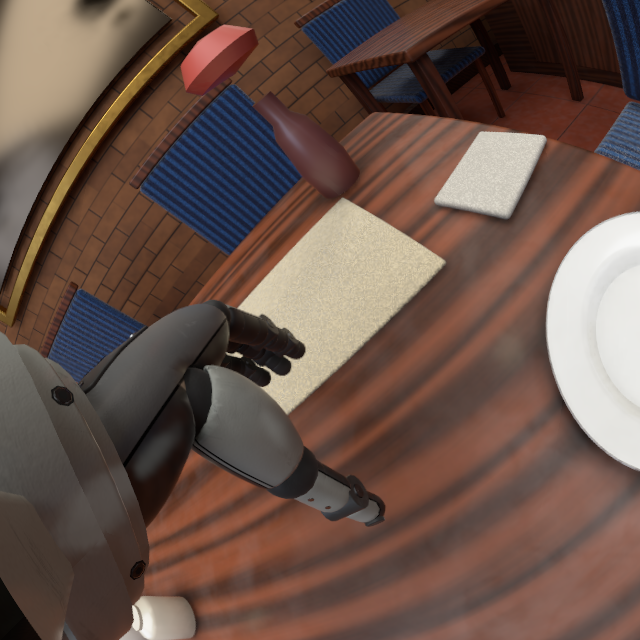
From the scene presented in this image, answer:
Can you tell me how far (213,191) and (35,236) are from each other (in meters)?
1.251

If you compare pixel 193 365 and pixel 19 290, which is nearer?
pixel 193 365

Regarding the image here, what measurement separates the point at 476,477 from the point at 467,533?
3.8 cm

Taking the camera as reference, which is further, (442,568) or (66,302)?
(66,302)

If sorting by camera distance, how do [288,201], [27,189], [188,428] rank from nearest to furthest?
[188,428]
[288,201]
[27,189]

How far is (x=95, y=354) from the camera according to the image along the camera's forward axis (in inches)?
53.42

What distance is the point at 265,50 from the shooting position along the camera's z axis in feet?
4.292

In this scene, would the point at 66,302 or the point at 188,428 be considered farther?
the point at 66,302

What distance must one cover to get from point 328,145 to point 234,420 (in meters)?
0.405

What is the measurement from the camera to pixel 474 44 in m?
1.576

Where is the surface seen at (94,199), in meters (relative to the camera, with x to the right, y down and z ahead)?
(-1.328, -0.710, 1.428)

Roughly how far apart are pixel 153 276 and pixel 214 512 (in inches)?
75.07

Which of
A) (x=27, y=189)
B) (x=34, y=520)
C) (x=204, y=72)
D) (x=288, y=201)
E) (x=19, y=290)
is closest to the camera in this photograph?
(x=34, y=520)

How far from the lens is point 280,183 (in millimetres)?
1268

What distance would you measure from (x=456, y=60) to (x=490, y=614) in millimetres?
1824

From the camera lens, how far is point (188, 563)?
0.283 m

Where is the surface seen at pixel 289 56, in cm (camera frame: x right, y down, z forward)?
(-17.7, -152.8, 137.3)

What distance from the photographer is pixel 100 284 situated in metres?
1.724

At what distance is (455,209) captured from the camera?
0.934ft

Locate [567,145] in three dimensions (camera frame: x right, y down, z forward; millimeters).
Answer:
(256, -181, 219)

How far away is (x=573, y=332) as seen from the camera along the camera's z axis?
0.499 ft

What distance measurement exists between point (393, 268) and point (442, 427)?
0.520ft

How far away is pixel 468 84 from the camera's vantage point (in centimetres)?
169.6
